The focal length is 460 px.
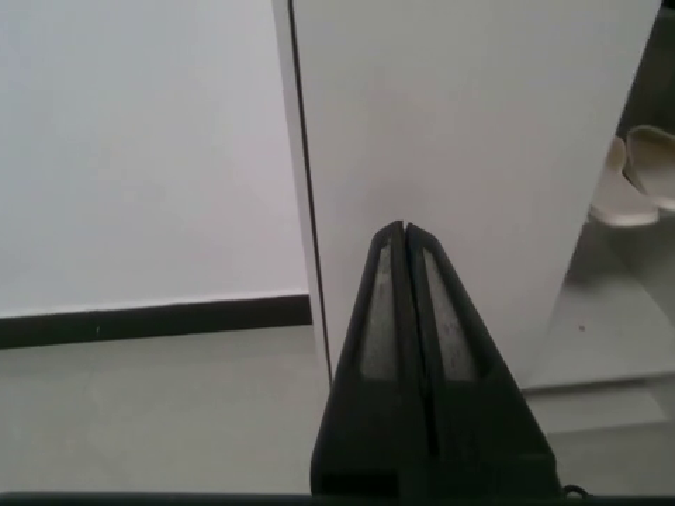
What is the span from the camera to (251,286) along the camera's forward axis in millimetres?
756

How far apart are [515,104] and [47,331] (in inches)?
31.31

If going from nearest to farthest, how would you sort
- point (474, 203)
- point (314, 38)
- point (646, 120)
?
point (314, 38) < point (474, 203) < point (646, 120)

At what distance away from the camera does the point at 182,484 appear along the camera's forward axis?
613 mm

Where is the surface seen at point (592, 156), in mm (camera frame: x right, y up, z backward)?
(192, 73, -338)

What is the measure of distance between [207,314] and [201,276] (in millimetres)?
74

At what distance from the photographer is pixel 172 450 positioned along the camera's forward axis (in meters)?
0.654

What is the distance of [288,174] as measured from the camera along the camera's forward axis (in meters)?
0.637

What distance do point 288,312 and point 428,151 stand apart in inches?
20.14

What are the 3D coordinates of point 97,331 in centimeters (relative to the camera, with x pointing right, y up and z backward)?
(-39.5, -12.9, -78.8)

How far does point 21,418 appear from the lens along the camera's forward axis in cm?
71.0

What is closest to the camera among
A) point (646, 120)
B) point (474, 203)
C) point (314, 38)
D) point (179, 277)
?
point (314, 38)

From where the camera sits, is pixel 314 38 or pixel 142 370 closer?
pixel 314 38

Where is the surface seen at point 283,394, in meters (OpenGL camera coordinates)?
(-0.082, -0.214, -0.707)

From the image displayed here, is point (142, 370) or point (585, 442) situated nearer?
point (585, 442)

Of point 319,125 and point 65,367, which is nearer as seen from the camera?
point 319,125

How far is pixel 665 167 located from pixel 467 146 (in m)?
0.330

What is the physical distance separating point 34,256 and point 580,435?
83.0 cm

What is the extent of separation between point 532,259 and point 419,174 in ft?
0.471

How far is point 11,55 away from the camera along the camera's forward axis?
53.7 cm

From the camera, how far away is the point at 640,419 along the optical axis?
622 millimetres

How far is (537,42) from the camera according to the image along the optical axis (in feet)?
0.928

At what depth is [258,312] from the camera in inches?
30.69
